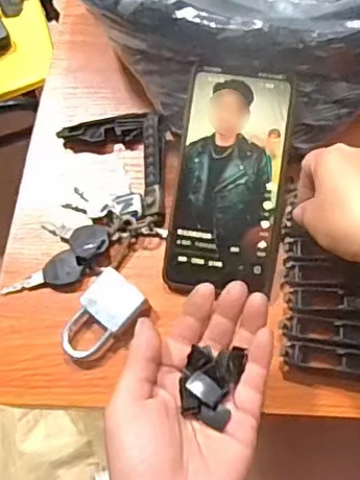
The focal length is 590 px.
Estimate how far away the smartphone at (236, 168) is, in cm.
43.0
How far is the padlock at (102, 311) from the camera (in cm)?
41.3
